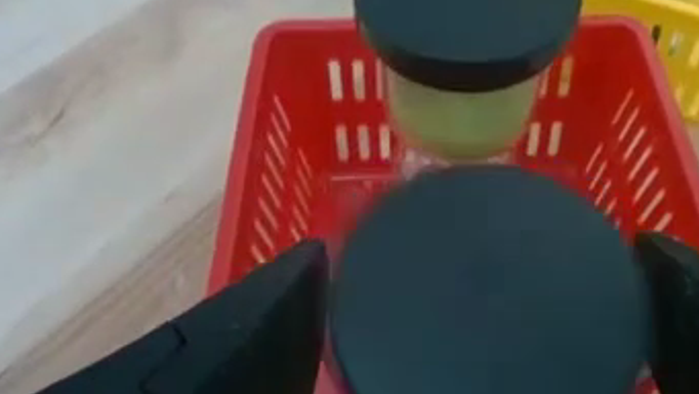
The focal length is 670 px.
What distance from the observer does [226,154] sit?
9.49 inches

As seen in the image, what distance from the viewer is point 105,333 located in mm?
207

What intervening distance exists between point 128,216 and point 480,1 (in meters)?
0.153

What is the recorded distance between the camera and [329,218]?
21.7 centimetres

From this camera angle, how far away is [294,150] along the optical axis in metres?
0.201

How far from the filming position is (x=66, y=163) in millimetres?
245

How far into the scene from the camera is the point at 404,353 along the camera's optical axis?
80 millimetres

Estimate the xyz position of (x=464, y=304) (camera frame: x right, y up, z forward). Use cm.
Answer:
(1.4, -1.3, 8.2)

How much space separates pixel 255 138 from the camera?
17.2cm

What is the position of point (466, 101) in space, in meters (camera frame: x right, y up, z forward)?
(0.022, 0.018, 0.120)

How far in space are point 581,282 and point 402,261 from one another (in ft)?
0.075

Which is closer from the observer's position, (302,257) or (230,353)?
(230,353)

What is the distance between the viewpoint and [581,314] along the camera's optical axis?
80mm

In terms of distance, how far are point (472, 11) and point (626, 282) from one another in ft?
0.194

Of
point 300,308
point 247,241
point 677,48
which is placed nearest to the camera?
point 300,308

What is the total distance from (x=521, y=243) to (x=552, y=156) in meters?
0.140

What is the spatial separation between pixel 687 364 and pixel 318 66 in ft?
0.445

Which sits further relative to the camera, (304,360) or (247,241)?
(247,241)

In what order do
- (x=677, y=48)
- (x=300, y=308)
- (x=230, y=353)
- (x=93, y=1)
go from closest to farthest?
(x=230, y=353)
(x=300, y=308)
(x=677, y=48)
(x=93, y=1)

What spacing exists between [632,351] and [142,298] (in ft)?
0.543

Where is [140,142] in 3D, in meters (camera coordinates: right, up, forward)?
(-0.074, 0.020, 0.248)

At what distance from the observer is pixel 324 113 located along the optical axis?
0.678 feet

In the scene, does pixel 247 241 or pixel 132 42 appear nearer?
pixel 247 241
